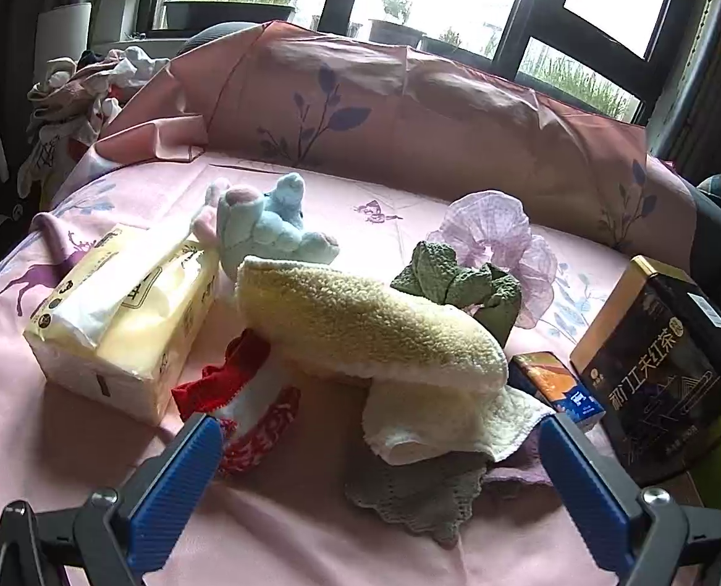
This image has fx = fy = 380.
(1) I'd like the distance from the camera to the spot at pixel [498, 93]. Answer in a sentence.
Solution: Its depth is about 21.9 inches.
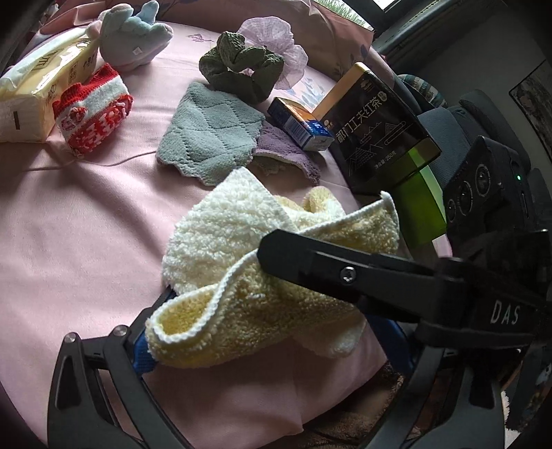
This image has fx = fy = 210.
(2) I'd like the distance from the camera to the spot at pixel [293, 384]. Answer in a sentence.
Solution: Its depth is about 4.3 inches.
